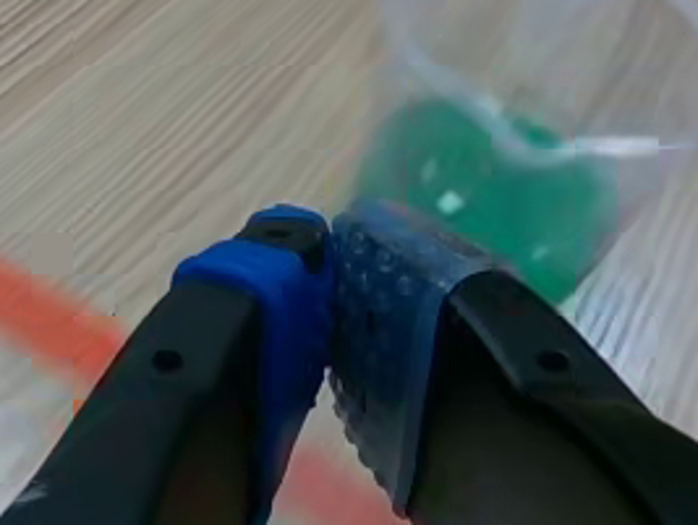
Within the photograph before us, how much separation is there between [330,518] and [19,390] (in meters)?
0.085

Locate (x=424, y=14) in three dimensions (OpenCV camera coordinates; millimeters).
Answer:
(21, -72, 297)

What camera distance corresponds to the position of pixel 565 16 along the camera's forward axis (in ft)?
1.025

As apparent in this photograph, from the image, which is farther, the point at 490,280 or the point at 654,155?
the point at 654,155

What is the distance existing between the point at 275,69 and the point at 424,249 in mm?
273

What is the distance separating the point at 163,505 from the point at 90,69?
295 mm

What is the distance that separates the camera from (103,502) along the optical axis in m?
0.068

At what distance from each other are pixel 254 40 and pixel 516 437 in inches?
12.19

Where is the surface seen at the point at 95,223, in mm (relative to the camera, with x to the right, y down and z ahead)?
(-75, -12, 299)

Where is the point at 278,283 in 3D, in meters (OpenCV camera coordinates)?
(-0.007, 0.002, 0.100)

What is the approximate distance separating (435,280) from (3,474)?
17.7 centimetres

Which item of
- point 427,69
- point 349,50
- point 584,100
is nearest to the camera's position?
point 427,69

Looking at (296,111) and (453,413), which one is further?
(296,111)

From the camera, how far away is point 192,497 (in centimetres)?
7.8

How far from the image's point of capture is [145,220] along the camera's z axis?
1.000 ft

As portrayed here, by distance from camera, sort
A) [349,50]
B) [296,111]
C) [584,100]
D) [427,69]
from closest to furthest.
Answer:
[427,69], [584,100], [296,111], [349,50]

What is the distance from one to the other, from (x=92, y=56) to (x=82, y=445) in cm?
29.6

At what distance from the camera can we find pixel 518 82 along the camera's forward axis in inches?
13.07

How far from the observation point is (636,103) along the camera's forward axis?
30.6 centimetres

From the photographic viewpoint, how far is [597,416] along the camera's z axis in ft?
0.260

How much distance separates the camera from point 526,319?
0.092 m

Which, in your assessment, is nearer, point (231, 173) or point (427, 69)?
point (427, 69)

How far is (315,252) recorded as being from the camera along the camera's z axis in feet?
0.364
